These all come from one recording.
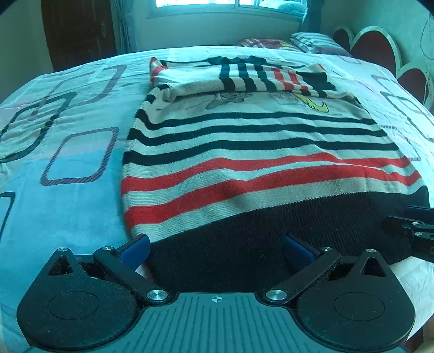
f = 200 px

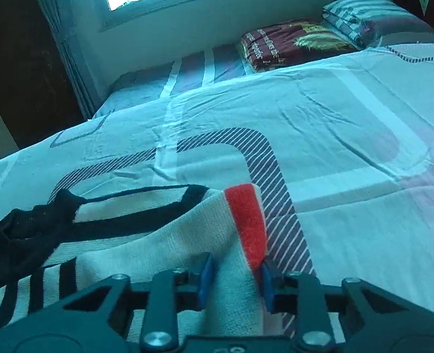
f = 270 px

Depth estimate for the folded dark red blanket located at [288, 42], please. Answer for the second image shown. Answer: approximately 41.9 inches
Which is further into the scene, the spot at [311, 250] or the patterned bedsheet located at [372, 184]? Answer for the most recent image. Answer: the patterned bedsheet located at [372, 184]
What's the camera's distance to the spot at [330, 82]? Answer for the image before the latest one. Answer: approximately 14.7 inches
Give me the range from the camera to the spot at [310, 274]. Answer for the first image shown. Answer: approximately 2.8 inches
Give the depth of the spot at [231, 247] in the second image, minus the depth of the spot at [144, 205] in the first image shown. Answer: -1.2 inches
